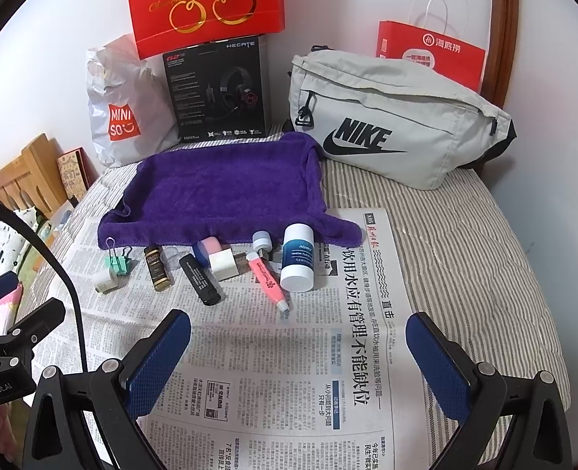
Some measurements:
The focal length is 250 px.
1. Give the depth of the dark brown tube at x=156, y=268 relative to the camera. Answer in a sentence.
It's 29.6cm away.
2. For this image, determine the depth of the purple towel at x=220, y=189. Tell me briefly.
Looks like 40.5cm.
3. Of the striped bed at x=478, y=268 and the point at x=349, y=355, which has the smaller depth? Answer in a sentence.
The point at x=349, y=355 is in front.
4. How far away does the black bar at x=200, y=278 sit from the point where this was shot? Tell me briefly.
Maybe 28.1cm.
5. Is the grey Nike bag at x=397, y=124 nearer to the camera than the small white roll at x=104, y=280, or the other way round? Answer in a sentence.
The nearer one is the small white roll.
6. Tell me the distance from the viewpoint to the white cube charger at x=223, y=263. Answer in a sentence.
That's 28.0cm.
